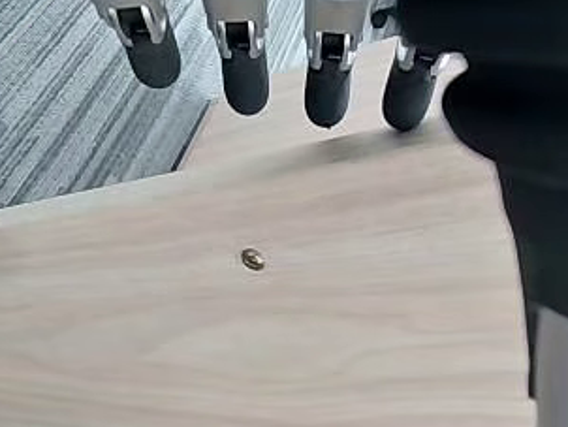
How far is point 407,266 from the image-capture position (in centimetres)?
18.4

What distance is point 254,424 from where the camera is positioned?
270 mm

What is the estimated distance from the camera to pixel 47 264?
259 millimetres

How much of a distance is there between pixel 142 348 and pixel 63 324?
4.4cm

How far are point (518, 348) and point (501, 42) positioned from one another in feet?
0.498

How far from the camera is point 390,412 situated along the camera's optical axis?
22.8 centimetres

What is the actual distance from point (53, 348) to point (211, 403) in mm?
92

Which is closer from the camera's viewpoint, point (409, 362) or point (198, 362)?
point (409, 362)

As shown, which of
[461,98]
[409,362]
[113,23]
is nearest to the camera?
[461,98]

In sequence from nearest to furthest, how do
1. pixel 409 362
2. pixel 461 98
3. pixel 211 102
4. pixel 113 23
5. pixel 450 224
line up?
1. pixel 461 98
2. pixel 113 23
3. pixel 450 224
4. pixel 409 362
5. pixel 211 102

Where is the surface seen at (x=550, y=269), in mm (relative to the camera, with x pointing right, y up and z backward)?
(31, -7, -69)

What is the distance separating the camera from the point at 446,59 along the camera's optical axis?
144 mm

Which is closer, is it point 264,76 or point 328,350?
point 264,76

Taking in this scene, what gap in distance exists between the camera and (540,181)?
63 mm

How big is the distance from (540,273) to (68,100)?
36.06 inches

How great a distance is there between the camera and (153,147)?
103.9 cm

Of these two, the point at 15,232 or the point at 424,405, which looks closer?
the point at 424,405

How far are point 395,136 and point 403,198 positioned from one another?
0.059ft

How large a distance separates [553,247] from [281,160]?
0.129 metres

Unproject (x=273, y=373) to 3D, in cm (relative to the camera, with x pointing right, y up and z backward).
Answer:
(-0.5, -6.7, -24.2)

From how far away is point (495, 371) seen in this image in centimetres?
19.5

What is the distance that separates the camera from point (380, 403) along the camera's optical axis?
22.6 centimetres

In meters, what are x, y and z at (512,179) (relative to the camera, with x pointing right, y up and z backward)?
(0.026, 0.004, -0.067)
